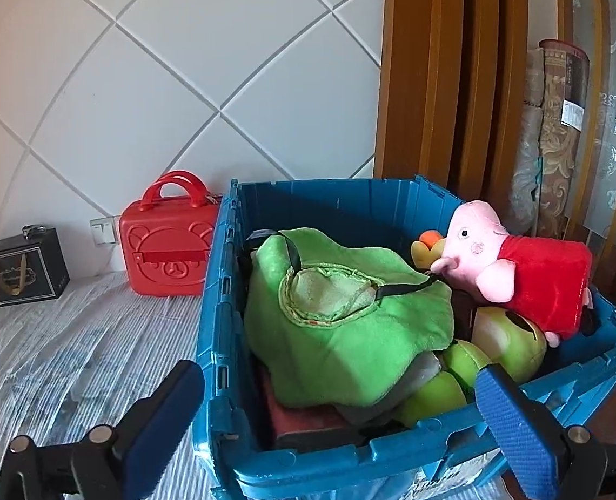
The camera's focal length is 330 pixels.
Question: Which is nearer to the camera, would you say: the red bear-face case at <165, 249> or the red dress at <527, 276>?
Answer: the red dress

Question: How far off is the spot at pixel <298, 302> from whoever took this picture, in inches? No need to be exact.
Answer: 11 inches

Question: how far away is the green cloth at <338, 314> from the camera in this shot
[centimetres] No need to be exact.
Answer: 26 centimetres

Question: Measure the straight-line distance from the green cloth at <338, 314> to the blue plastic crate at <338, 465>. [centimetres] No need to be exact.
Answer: 13 centimetres

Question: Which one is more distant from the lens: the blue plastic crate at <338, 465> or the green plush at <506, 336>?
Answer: the green plush

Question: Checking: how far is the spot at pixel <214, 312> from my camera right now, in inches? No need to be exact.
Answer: 10 inches

